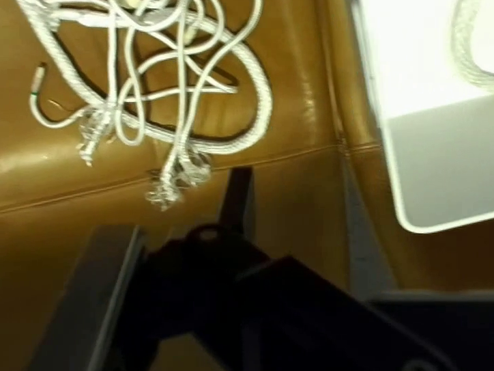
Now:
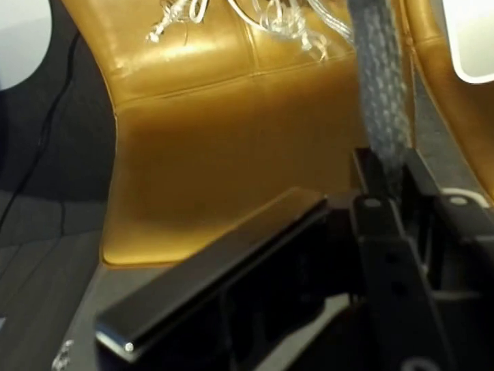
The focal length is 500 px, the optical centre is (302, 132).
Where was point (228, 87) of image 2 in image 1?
[123, 192]
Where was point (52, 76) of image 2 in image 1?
out of view
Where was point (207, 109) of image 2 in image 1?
[95, 223]
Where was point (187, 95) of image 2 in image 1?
[70, 203]
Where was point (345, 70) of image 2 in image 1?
[267, 180]
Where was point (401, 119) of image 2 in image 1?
moved
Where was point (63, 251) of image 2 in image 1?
out of view
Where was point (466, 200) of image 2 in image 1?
on the gripper
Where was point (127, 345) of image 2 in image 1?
on the gripper
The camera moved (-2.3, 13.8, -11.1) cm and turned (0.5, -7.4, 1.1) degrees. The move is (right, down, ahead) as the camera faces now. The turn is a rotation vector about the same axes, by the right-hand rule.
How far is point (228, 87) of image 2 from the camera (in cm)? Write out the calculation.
Match in image 1: (123, 192)
Lens distortion: small
With the camera's turn undone = (123, 192) rotated by (-0.5, 7.4, -1.1) degrees = (194, 197)
Disparity in y = 197 - 87 = 110 px
Pixels from centre = 197 - 132 = 65 px
Depth = (focal length × move down - pixels from centre × move ahead) / disparity = (500 × 13.8 - 65 × (-11.1)) / 110 = (6900 - (-721.5)) / 110 = 7621.5 / 110 = 69.3 cm
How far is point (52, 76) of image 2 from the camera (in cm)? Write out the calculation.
Match in image 1: out of view, so can't triangulate
Depth ≈ 151.5 cm
